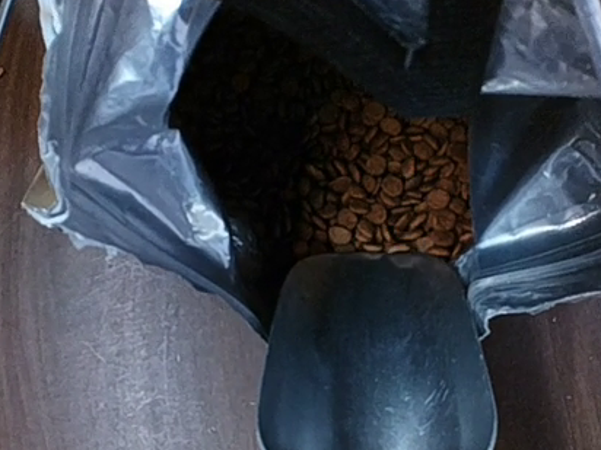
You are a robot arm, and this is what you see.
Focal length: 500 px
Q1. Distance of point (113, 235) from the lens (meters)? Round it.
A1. Its depth is about 0.11m.

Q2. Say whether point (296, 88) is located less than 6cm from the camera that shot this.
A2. no

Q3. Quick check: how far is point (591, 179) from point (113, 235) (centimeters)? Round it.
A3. Just about 11cm.

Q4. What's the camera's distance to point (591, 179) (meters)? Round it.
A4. 0.10m from the camera.

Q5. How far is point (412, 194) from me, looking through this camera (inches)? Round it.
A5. 5in or so.

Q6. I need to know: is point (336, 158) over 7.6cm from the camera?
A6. yes

